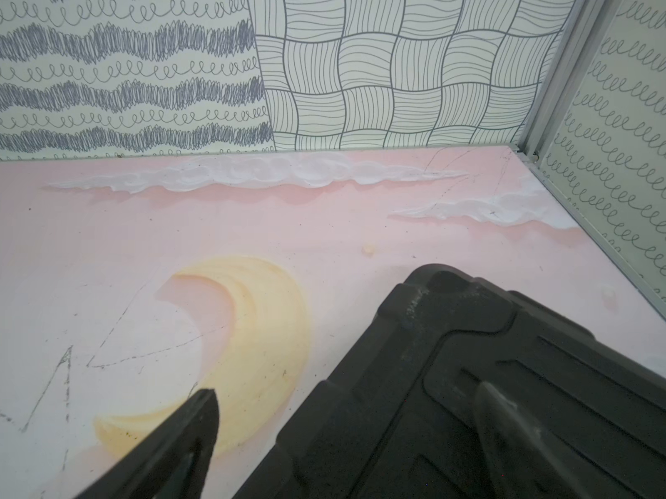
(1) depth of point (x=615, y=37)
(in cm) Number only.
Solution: 30.1
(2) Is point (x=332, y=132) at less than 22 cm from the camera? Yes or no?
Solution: no
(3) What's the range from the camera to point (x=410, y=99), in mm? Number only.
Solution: 384
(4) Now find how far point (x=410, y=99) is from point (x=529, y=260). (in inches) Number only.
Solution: 10.1
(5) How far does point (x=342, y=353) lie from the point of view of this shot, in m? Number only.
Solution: 0.201
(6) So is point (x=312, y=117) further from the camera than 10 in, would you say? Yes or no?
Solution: yes
